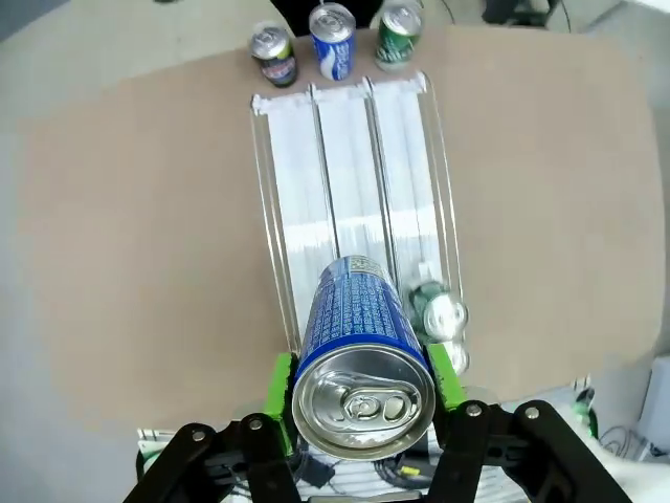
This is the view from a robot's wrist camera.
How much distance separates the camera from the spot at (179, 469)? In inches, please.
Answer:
about 3.4 inches
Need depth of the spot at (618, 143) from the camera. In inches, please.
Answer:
about 19.6 inches
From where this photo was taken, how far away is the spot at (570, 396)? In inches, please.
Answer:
about 27.4 inches
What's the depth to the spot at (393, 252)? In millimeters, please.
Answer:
about 521 millimeters
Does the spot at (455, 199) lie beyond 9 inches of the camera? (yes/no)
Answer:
yes
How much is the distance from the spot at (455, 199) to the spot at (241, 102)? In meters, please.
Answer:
about 0.337 meters
